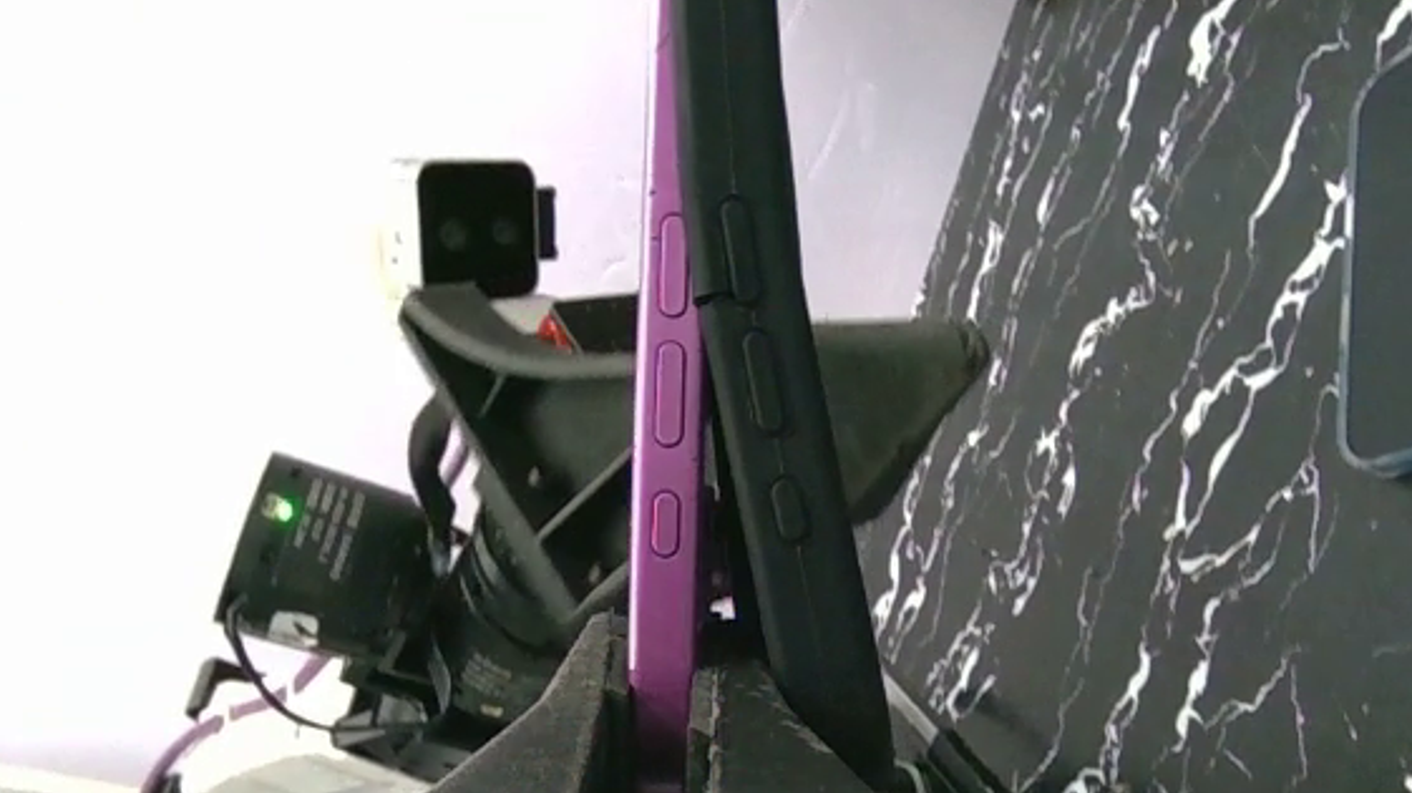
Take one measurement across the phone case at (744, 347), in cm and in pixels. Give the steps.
Physical size ≈ 1.2 cm
Endpoints: (706, 353), (810, 338)
Apparent size = √((810 − 706)² + (353 − 338)²) = 105 px
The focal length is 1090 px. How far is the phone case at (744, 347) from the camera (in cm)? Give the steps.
Distance = focal length × physical size / apparent size = 1090 × 1.2 / 105 = 12.5 cm
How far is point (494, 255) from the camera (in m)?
0.331
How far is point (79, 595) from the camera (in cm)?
76.0
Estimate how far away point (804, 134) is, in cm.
78.0
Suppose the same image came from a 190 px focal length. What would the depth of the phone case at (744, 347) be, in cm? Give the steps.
Distance = focal length × physical size / apparent size = 190 × 1.2 / 105 = 2.2 cm
